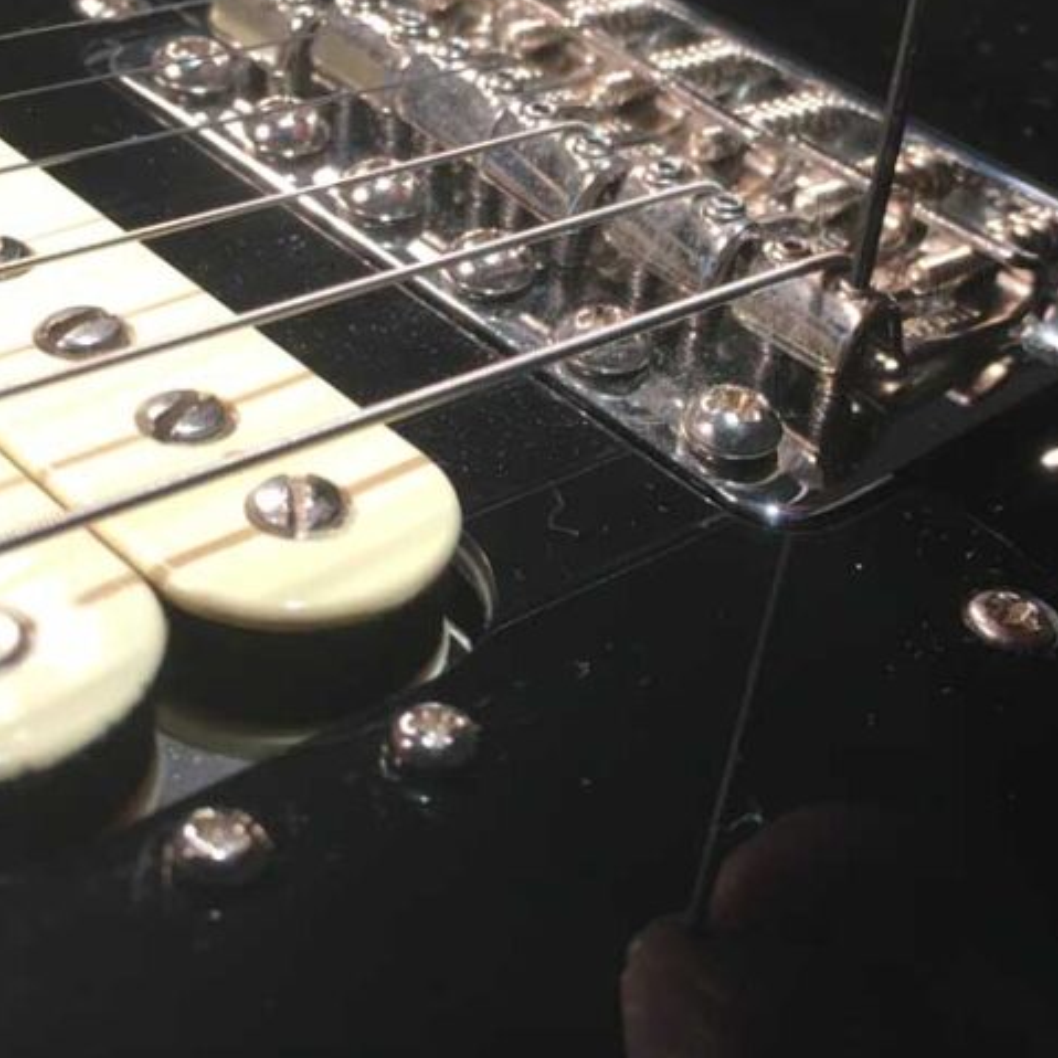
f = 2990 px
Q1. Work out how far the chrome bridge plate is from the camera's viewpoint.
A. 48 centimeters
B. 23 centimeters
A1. B

